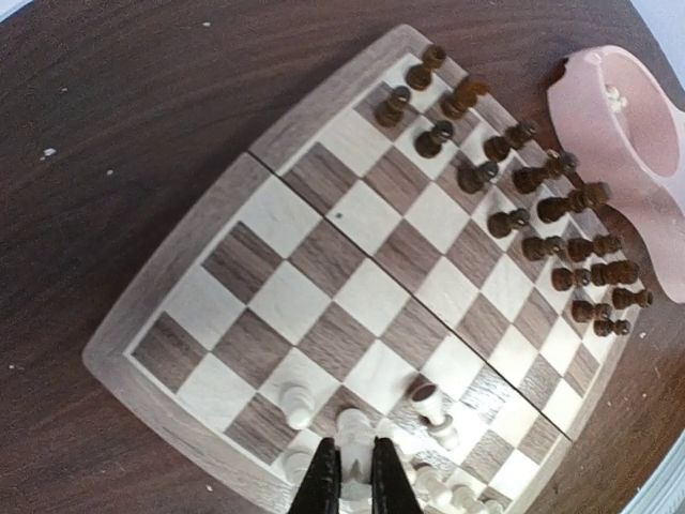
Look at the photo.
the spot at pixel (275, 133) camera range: 179 mm.
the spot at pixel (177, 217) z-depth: 189 mm.
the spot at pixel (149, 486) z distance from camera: 170 mm.
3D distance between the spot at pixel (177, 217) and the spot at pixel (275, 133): 74 mm.
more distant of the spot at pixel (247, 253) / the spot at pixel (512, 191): The spot at pixel (512, 191).
